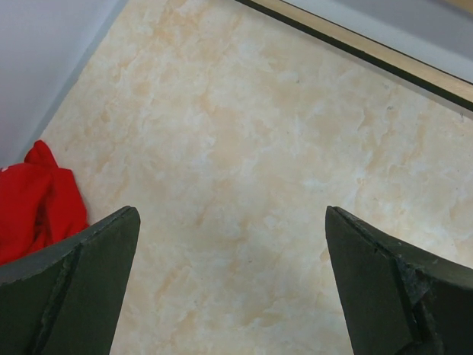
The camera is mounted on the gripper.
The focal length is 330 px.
What's the lateral misalignment of the red cloth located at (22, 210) relative to the jaws? For the fingers to line up with the red cloth, the hand should shift 286 mm to the left.
How much farther forward along the gripper's pointing direction is the red cloth than the fingertips? Along where the gripper points, the separation between its tips and the red cloth is 167 mm.
